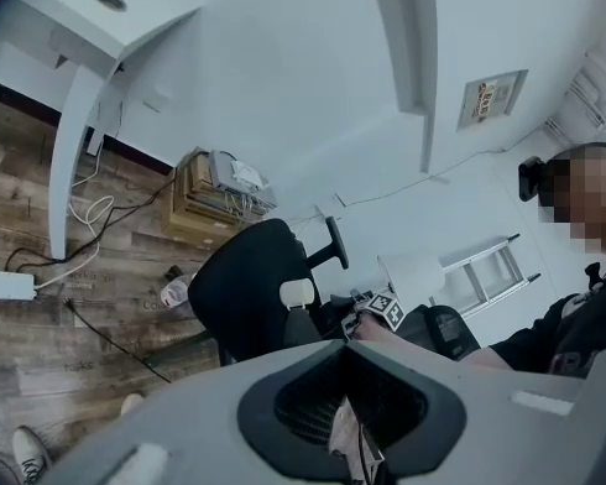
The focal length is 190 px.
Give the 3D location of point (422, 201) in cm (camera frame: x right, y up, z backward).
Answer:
(98.7, 36.2, -135.0)

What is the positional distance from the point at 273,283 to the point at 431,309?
0.698 meters

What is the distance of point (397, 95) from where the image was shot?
0.783m

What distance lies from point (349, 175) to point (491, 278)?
1.403 metres

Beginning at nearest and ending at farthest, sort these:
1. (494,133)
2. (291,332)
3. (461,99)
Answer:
1. (291,332)
2. (461,99)
3. (494,133)

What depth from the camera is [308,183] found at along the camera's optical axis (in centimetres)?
129.6

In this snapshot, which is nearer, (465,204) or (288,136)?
(288,136)

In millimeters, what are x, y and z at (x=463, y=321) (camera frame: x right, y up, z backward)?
(679, -347, -587)

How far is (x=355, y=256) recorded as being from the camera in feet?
5.113

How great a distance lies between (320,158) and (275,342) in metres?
1.049

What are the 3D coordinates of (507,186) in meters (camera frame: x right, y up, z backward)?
(1.741, 0.527, -1.004)

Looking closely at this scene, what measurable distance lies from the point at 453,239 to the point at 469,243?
5.54 inches

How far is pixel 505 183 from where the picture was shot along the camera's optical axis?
1.017 meters

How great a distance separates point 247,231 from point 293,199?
2.852 ft

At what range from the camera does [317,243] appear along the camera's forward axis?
1.798m

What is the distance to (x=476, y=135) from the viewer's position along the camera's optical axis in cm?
92.9

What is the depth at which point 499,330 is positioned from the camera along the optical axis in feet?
2.811

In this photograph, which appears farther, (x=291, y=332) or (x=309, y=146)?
(x=309, y=146)

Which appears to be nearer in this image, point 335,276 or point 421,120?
point 421,120

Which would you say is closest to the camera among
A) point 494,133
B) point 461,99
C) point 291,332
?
point 291,332

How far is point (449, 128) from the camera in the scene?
0.853 meters

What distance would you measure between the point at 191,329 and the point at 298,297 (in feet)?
1.852

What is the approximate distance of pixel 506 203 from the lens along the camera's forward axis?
3.282 ft
